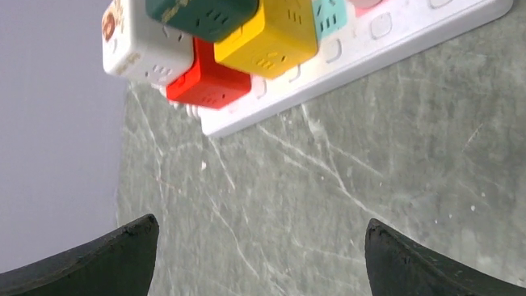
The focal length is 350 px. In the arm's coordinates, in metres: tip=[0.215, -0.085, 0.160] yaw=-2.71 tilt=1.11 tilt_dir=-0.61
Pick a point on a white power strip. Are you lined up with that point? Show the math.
White power strip: at (420, 16)
Where the gripper would land if it went straight down: (415, 208)
Error right in the picture ≈ 0.016 m
Error up in the picture ≈ 0.126 m
Picture right, in the arm's axes = (cos(yaw), sin(yaw)) = (cos(-2.71), sin(-2.71)) = (-0.908, -0.418)
Picture up, in the arm's axes = (-sin(yaw), cos(yaw)) = (0.418, -0.908)
Move = error right × picture right + error up × picture up = 0.016 × (-0.908, -0.418) + 0.126 × (0.418, -0.908) = (0.038, -0.121) m
Target = tip + move = (0.215, -0.085) + (0.038, -0.121) = (0.253, -0.206) m
Length of the move = √(0.038² + (-0.121)²) = 0.127 m
Lined up (within 0.02 m)? 0.127 ≥ 0.02, so no
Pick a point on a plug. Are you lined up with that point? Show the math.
Plug: at (146, 48)
Where the gripper would land if it went straight down: (415, 208)
Error right in the picture ≈ -0.152 m
Error up in the picture ≈ 0.122 m
Picture right, in the arm's axes = (cos(yaw), sin(yaw)) = (cos(-2.71), sin(-2.71)) = (-0.908, -0.418)
Picture up, in the arm's axes = (-sin(yaw), cos(yaw)) = (0.418, -0.908)
Move = error right × picture right + error up × picture up = -0.152 × (-0.908, -0.418) + 0.122 × (0.418, -0.908) = (0.189, -0.047) m
Target = tip + move = (0.215, -0.085) + (0.189, -0.047) = (0.404, -0.132) m
Length of the move = √(0.189² + (-0.047)²) = 0.195 m
Lined up (within 0.02 m)? 0.195 ≥ 0.02, so no
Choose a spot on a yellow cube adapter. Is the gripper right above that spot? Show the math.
Yellow cube adapter: at (270, 44)
Where the gripper would land if it went straight down: (415, 208)
Error right in the picture ≈ -0.078 m
Error up in the picture ≈ 0.121 m
Picture right, in the arm's axes = (cos(yaw), sin(yaw)) = (cos(-2.71), sin(-2.71)) = (-0.908, -0.418)
Picture up, in the arm's axes = (-sin(yaw), cos(yaw)) = (0.418, -0.908)
Move = error right × picture right + error up × picture up = -0.078 × (-0.908, -0.418) + 0.121 × (0.418, -0.908) = (0.121, -0.077) m
Target = tip + move = (0.215, -0.085) + (0.121, -0.077) = (0.336, -0.162) m
Length of the move = √(0.121² + (-0.077)²) = 0.143 m
Lined up (within 0.02 m)? 0.143 ≥ 0.02, so no
